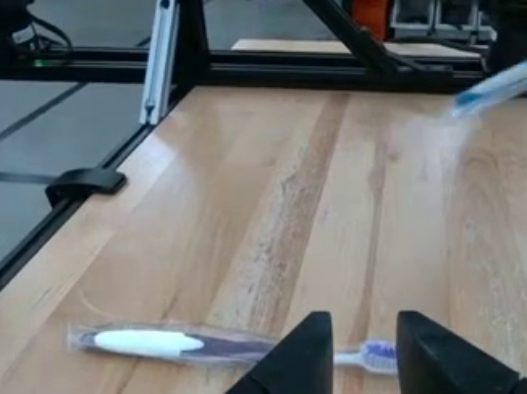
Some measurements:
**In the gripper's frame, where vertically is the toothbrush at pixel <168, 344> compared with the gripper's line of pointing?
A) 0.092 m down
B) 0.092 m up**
A

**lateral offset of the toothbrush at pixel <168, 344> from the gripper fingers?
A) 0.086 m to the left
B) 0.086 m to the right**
A

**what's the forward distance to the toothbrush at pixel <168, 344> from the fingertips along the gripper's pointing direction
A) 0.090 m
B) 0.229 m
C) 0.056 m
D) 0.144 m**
D

